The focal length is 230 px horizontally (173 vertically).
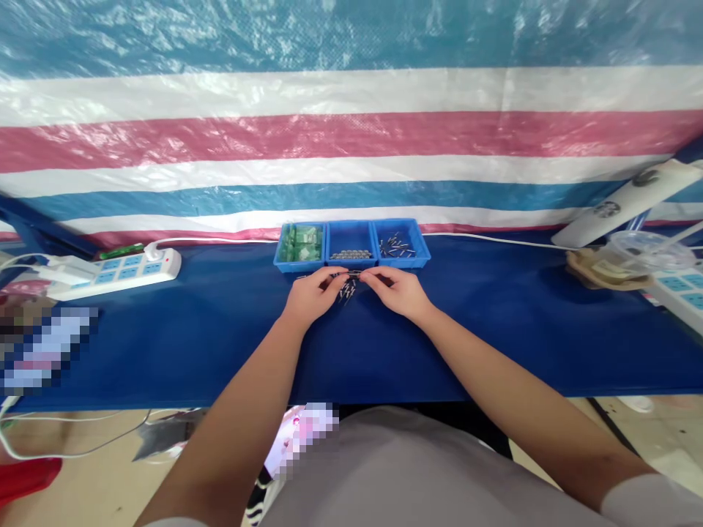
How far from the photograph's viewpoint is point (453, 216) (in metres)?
0.52

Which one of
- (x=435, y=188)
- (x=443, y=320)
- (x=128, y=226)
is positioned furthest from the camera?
(x=128, y=226)

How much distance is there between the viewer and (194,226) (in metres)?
0.49

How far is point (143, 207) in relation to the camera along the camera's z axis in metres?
0.42

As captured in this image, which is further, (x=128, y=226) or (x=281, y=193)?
(x=128, y=226)

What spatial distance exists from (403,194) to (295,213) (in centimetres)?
23.0

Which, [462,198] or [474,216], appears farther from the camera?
[474,216]

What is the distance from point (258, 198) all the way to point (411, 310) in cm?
38.3

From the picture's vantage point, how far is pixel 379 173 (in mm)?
413

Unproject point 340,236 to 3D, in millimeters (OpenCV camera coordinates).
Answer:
(-27, -79, 519)

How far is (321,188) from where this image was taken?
17.01 inches

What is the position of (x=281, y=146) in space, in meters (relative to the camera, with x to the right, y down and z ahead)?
(-0.110, -0.240, 0.351)

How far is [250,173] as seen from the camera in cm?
38.4

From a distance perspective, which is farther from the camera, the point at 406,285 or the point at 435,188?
the point at 435,188

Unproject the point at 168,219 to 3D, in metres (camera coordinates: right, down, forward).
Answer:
(-0.395, -0.124, 0.477)

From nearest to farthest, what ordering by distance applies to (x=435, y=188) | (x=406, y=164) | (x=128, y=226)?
(x=406, y=164)
(x=435, y=188)
(x=128, y=226)

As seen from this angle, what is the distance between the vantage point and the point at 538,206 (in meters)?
0.47

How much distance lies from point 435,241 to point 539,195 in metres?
0.24

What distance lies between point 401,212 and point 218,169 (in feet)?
1.19

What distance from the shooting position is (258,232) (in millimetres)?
517

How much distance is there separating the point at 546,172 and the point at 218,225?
0.63 m

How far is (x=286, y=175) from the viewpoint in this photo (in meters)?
0.40

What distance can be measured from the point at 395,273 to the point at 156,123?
44.0cm
